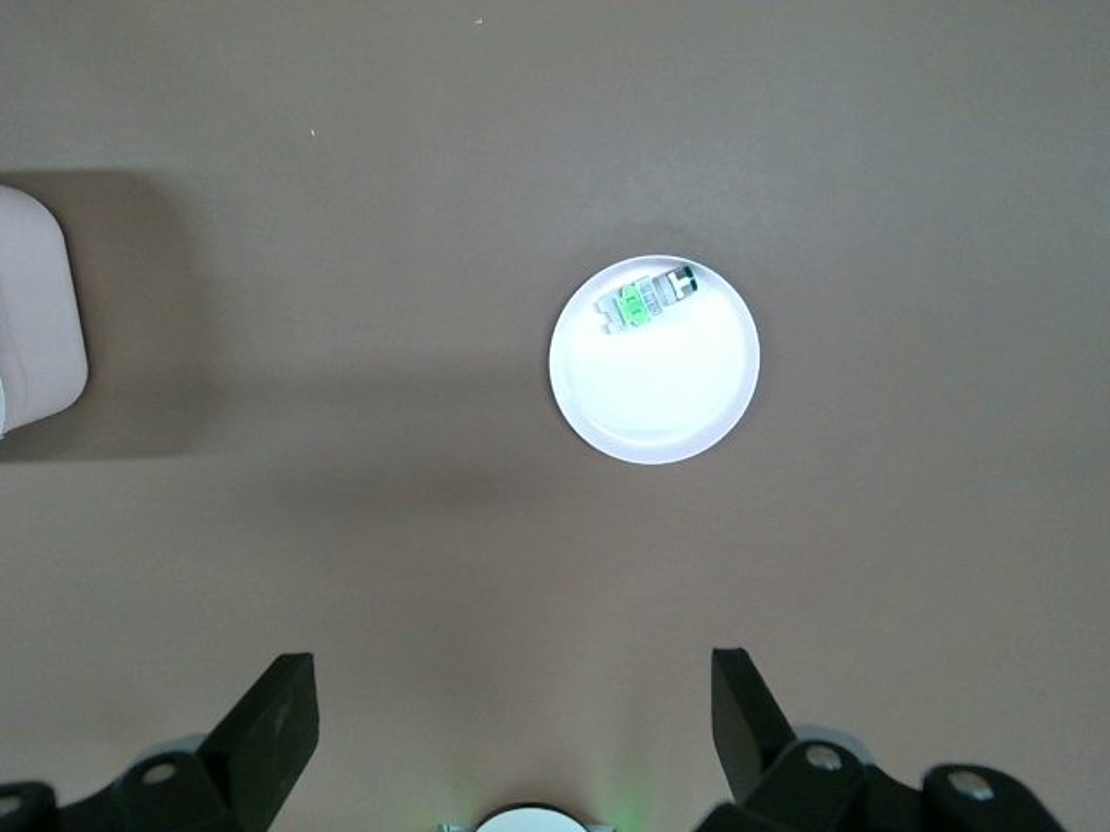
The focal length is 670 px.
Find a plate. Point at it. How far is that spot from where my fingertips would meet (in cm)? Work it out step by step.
Where the fingertips would meet: pixel (514, 662), depth ≈ 16.4 cm
Plate: pixel (659, 406), depth ≈ 61.0 cm
Ahead = object depth - fingertip depth = 61.0 - 16.4 = 44.6 cm
Right of the fingertips ≈ 10.2 cm
Down from the fingertips ≈ -7.1 cm
Total distance = sqrt(ahead^2 + right^2 + down^2) = sqrt(44.6^2 + 10.2^2 + (-7.1)^2) = 46.3 cm
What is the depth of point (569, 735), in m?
0.684
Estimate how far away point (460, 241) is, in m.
0.584
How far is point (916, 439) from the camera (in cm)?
61.6
